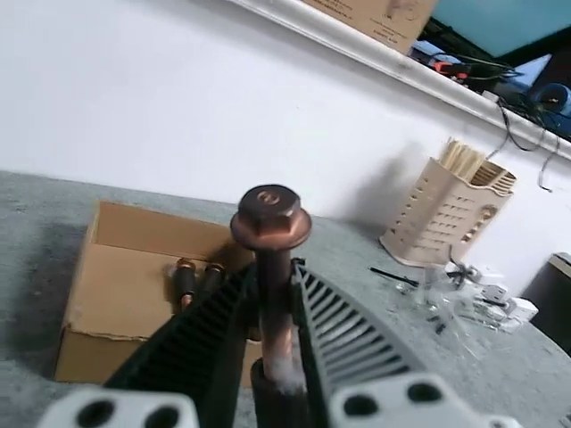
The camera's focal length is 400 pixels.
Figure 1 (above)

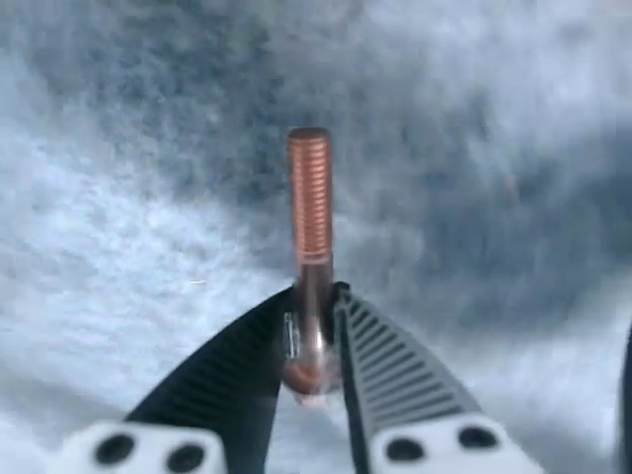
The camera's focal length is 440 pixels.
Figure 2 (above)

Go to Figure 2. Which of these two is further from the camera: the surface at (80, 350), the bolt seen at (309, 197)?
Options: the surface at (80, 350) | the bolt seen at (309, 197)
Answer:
the surface at (80, 350)
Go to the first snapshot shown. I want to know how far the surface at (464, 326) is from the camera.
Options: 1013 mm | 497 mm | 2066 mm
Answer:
497 mm
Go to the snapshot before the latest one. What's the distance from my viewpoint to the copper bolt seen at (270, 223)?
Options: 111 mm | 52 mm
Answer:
111 mm
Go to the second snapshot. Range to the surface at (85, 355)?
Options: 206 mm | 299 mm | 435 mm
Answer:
206 mm
